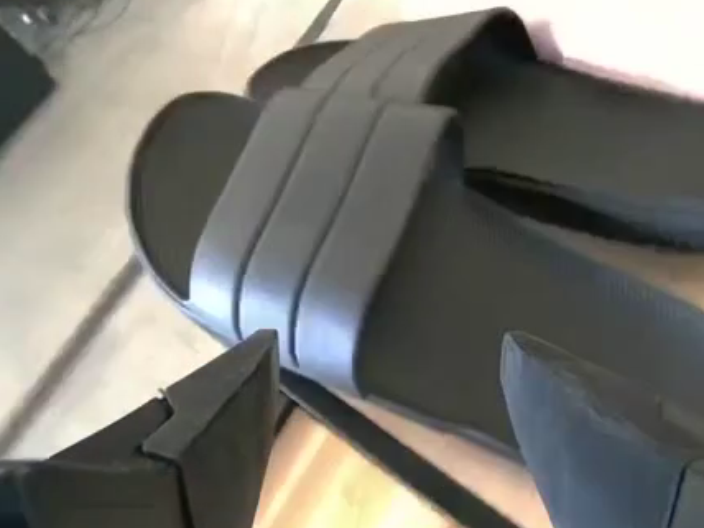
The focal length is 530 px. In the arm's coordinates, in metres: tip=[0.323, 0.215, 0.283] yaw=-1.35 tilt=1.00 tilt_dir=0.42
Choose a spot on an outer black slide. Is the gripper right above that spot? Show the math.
Outer black slide: at (356, 288)
Going straight down, the gripper lands at: (468, 486)
Offset right in the picture ~ -0.025 m
Offset up in the picture ~ 0.058 m
Picture right, in the arm's axes = (cos(yaw), sin(yaw)) = (cos(-1.35), sin(-1.35)) = (0.219, -0.976)
Picture up, in the arm's axes = (-sin(yaw), cos(yaw)) = (0.976, 0.219)
Move = offset right * picture right + offset up * picture up = -0.025 * (0.219, -0.976) + 0.058 * (0.976, 0.219) = (0.051, 0.037) m
Target = tip + move = (0.323, 0.215) + (0.051, 0.037) = (0.374, 0.252) m
Distance to move = sqrt(0.051**2 + 0.037**2) = 0.063 m
Lined up (within 0.02 m)? 0.063 >= 0.02, so no
